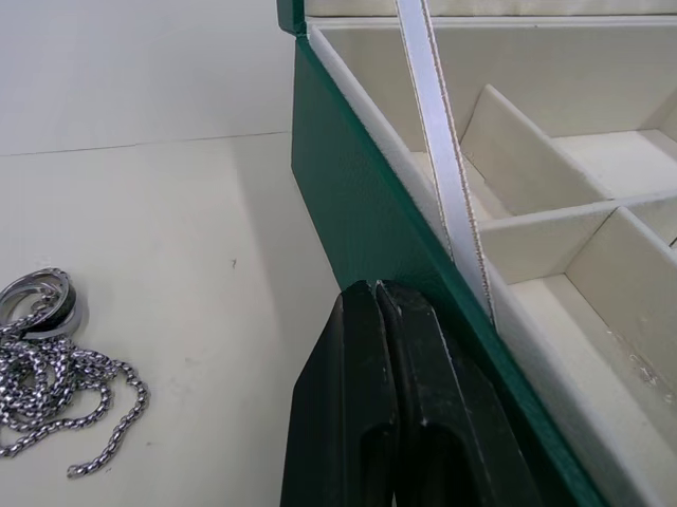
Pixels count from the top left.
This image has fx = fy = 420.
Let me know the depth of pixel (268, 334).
13.5 centimetres
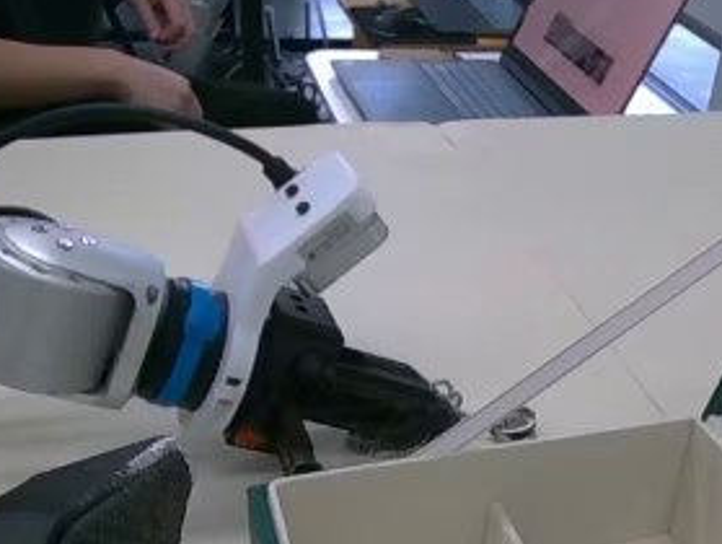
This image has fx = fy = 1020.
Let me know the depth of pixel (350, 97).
114.5 centimetres
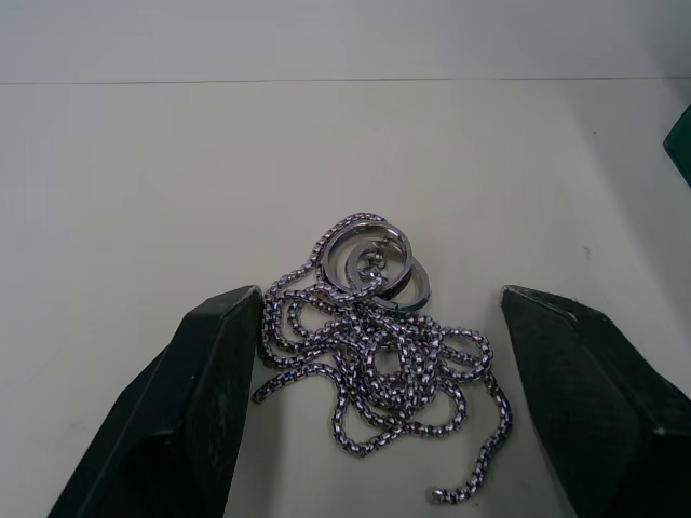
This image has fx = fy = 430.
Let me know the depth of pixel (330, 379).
9.6 centimetres
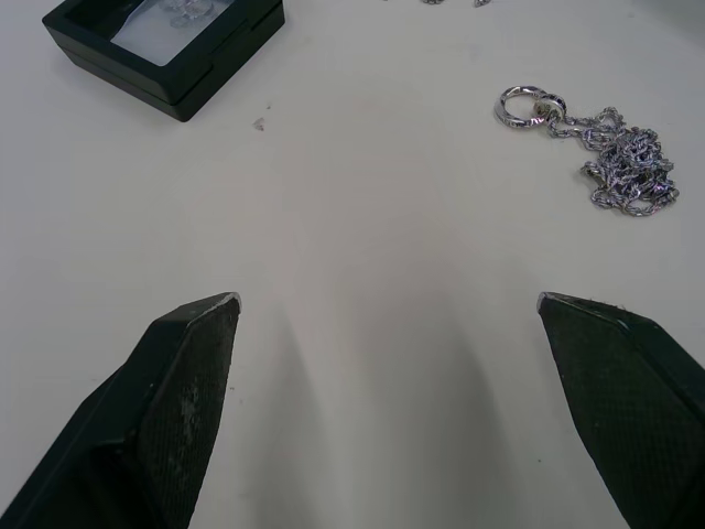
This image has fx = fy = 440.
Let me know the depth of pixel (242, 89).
18.1 centimetres
